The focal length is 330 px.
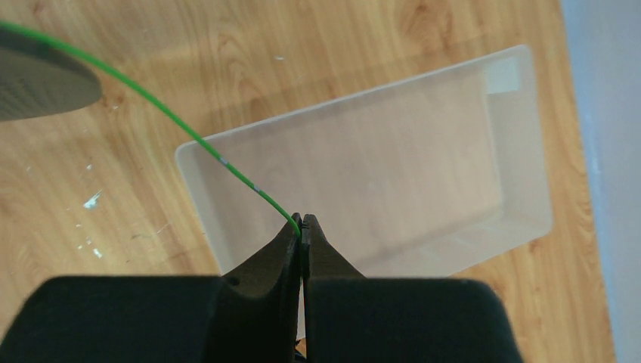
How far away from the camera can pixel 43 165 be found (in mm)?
245

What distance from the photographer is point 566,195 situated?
0.372 meters

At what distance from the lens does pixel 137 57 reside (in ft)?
0.817

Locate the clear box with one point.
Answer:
(363, 94)

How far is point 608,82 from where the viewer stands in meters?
0.328

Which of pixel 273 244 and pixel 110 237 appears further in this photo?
pixel 110 237

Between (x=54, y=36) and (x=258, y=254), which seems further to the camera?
(x=54, y=36)

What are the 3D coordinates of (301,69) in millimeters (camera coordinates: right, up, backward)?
(-14, 94, -279)

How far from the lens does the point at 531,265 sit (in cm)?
37.6

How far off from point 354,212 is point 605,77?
29.2 cm

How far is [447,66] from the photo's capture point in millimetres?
311

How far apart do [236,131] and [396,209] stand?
0.169 meters

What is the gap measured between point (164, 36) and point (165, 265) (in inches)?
7.40

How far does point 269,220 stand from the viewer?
11.55 inches

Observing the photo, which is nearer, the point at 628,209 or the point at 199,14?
the point at 199,14

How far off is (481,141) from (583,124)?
0.136 meters

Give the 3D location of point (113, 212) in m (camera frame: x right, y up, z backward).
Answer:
(-0.166, -0.027, -0.262)

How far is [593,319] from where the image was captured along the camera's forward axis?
16.35 inches
